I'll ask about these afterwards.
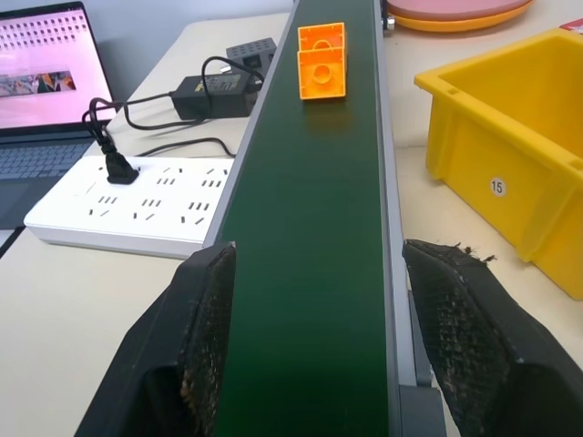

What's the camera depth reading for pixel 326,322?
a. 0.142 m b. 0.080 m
a
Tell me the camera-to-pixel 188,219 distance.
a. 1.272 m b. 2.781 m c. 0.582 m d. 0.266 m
d
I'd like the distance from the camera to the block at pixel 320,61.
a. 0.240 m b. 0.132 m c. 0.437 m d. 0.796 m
a
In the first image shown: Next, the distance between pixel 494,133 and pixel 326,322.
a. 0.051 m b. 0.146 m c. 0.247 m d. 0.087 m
b
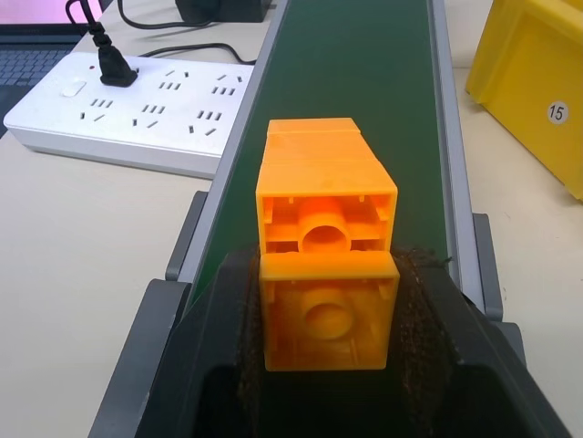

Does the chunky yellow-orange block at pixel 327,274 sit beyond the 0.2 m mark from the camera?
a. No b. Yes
a
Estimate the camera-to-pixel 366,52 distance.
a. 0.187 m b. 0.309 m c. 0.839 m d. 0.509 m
a
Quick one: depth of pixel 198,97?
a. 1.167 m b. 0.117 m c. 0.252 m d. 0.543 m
c
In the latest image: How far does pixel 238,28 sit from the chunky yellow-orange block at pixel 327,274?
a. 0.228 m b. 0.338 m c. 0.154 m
b
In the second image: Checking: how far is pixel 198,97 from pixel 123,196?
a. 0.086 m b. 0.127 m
a
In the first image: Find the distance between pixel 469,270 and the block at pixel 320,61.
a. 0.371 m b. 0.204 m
b
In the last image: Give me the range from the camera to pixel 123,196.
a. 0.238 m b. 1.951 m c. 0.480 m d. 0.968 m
a
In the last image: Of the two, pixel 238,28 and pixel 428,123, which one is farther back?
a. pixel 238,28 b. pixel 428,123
a
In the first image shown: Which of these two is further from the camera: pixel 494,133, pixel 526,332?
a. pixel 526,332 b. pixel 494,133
b
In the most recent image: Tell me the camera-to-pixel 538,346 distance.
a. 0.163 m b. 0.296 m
a
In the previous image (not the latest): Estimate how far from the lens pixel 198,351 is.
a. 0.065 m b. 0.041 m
a
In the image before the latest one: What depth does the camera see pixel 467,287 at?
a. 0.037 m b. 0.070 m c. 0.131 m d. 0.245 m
b
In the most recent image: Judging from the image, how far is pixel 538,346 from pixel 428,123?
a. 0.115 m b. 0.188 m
a
